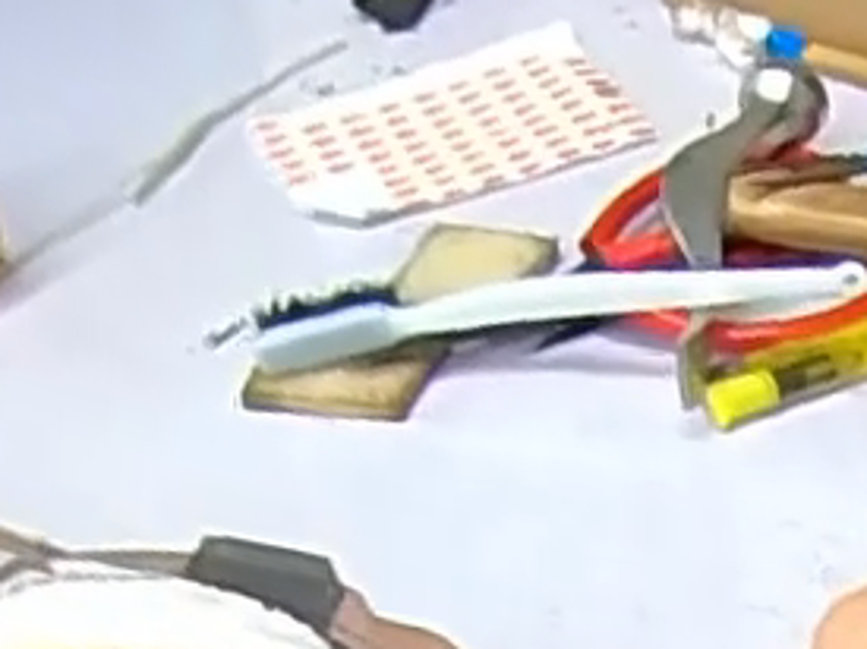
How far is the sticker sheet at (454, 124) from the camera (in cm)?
64.1
